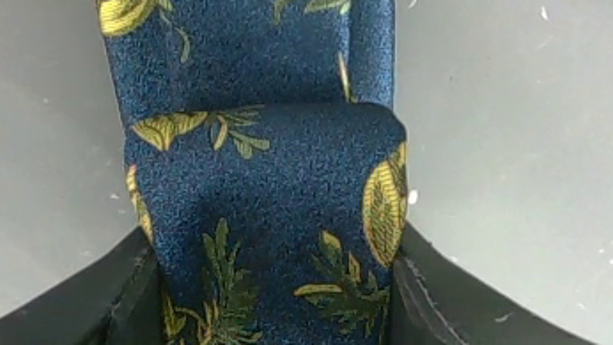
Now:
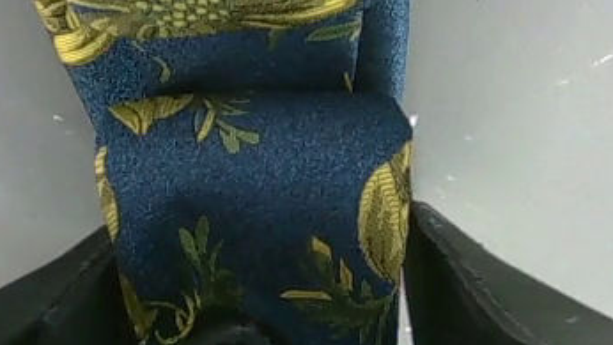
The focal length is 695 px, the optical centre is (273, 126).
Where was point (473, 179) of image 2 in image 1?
[473, 261]
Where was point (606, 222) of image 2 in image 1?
[607, 313]
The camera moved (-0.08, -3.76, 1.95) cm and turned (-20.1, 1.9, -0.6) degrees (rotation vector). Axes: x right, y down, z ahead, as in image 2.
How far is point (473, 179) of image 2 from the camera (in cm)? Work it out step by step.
Match in image 1: (473, 261)
Lens distortion: small
Corrected for the turn = (473, 261) rotated by (20.1, -1.9, 0.6) degrees = (447, 16)
Parallax in y = 16 - 179 = -163 px
Pixels from centre = 16 - 126 = -110 px
Depth = (focal length * move down - pixels from centre * move ahead) / parallax = (695 * (-3.76) - (-110) * 1.95) / (-163) = (-2613.2 - (-214.5)) / (-163) = -2398.7 / (-163) = 14.7 cm
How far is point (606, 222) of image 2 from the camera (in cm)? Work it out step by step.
Match in image 1: (607, 313)
Lens distortion: small
Corrected for the turn = (607, 313) rotated by (20.1, -1.9, 0.6) degrees = (568, 67)
Parallax in y = 67 - 222 = -155 px
Pixels from centre = 67 - 126 = -59 px
Depth = (focal length * move down - pixels from centre * move ahead) / parallax = (695 * (-3.76) - (-59) * 1.95) / (-155) = (-2613.2 - (-115.05)) / (-155) = -2498.15 / (-155) = 16.1 cm
